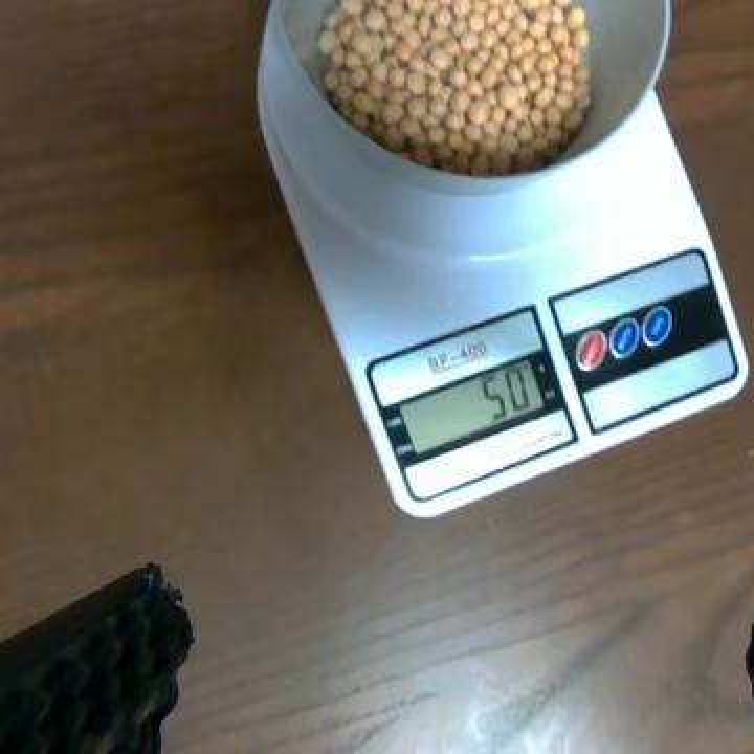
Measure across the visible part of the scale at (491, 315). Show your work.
Actual span ≈ 15.1 cm
Edges: (310, 267), (689, 185)
Span in pixels = sqrt((689 - 310)^2 + (267 - 185)^2) = 388 px
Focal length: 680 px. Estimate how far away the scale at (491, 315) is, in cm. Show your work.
Depth = focal length * actual span / span in pixels = 680 * 15.1 / 388 = 26.5 cm
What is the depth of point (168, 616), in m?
0.096
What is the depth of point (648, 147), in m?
0.269
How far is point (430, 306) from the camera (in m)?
0.250
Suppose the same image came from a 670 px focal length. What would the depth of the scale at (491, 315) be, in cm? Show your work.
Depth = focal length * actual span / span in pixels = 670 * 15.1 / 388 = 26.1 cm
